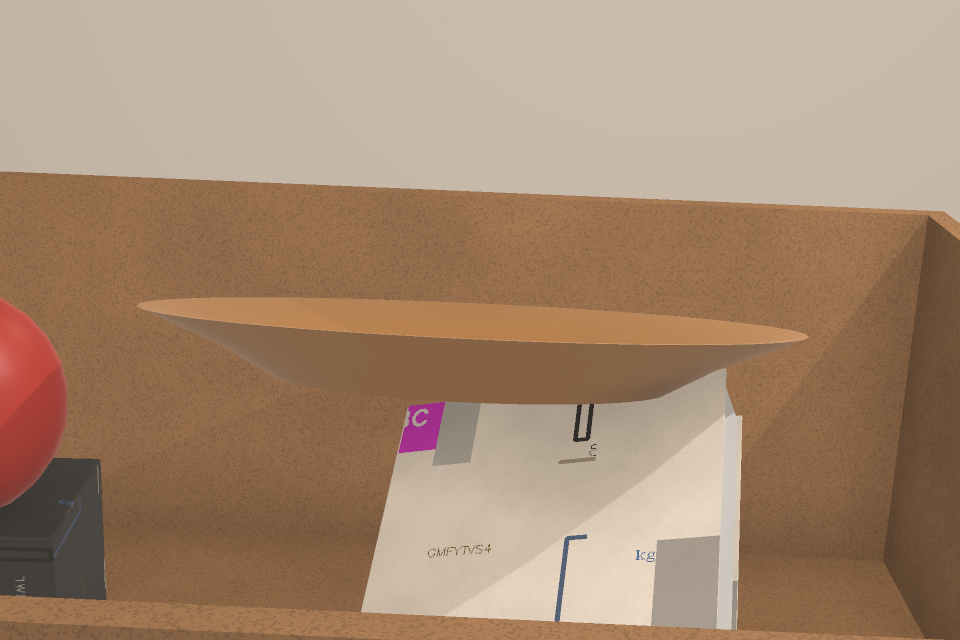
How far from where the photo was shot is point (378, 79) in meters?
4.01

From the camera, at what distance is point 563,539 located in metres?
0.46

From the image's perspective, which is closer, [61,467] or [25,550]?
[25,550]

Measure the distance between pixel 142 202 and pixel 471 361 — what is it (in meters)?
0.28

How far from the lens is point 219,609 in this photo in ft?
0.87

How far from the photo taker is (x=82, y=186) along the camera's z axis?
0.63m

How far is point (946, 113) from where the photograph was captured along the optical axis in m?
3.91

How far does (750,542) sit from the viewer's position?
675 mm

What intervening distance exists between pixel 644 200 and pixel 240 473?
0.23 meters

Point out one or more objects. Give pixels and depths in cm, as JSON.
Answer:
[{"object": "plate", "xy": [469, 357], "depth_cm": 40.8}]

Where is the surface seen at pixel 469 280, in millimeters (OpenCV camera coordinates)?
(-5, -18, 642)

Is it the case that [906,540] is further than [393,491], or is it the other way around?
[906,540]

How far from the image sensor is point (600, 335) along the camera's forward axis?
0.59m

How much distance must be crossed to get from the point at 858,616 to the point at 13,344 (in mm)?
371

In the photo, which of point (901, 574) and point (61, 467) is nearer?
point (61, 467)

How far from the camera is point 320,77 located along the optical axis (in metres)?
4.02

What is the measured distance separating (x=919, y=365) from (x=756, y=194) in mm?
3457

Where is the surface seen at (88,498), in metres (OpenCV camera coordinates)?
(-0.150, 0.068, 0.547)
